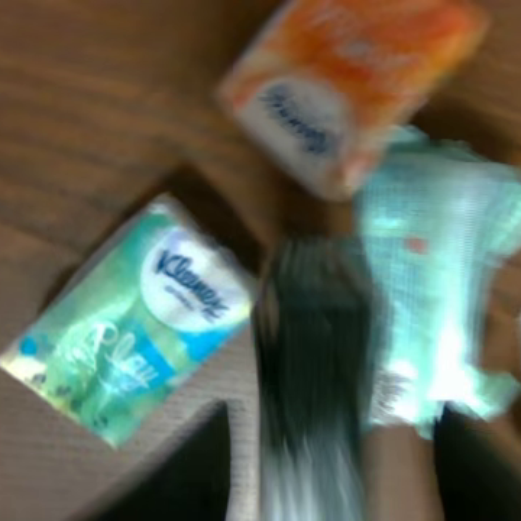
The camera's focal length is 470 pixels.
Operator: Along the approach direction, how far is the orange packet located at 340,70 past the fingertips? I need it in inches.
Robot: 3 inches
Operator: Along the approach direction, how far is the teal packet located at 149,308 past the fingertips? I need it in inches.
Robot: 2 inches
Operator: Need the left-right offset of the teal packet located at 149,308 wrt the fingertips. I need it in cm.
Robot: 6 centimetres to the left
